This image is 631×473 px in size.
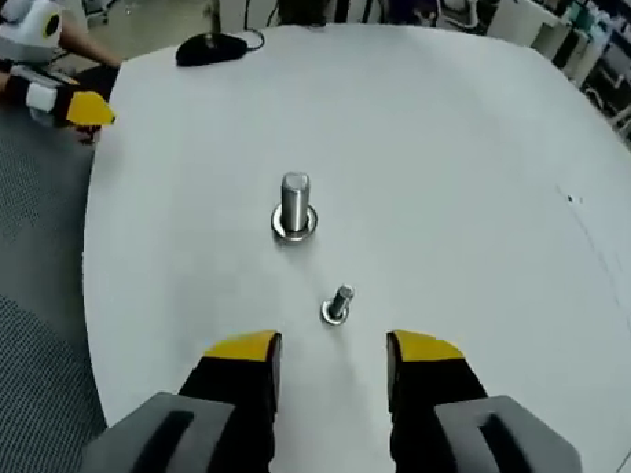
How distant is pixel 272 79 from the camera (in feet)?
1.120

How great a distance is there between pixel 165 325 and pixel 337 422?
145 mm

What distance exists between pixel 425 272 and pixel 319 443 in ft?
0.529

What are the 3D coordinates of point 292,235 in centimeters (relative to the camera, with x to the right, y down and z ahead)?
(-1.8, 0.0, 22.4)

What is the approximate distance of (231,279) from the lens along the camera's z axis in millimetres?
219

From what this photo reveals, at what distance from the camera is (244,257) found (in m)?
0.228

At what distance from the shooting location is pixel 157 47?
169.3cm

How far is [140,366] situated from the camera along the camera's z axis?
0.177m

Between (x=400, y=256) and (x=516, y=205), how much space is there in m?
0.173

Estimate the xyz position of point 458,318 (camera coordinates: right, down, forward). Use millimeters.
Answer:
(119, 71, 217)

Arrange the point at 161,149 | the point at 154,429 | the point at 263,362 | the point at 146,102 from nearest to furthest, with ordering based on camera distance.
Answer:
the point at 154,429 → the point at 263,362 → the point at 161,149 → the point at 146,102

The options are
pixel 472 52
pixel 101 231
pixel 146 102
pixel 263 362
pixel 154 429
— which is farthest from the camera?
pixel 472 52

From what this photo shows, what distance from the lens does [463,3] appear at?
133.2 centimetres

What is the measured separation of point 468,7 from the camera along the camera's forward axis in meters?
1.344

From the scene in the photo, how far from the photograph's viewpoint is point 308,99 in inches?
12.78

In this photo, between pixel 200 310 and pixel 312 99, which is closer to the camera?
pixel 200 310

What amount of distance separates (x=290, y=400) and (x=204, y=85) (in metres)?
0.370

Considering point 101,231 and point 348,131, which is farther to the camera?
point 348,131

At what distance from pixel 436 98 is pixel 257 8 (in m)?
1.773

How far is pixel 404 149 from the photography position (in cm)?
30.0

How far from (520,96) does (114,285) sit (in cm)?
68.1

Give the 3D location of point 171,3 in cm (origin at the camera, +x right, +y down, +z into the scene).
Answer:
(-170.9, -262.1, 222.5)

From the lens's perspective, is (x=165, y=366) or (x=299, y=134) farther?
(x=299, y=134)
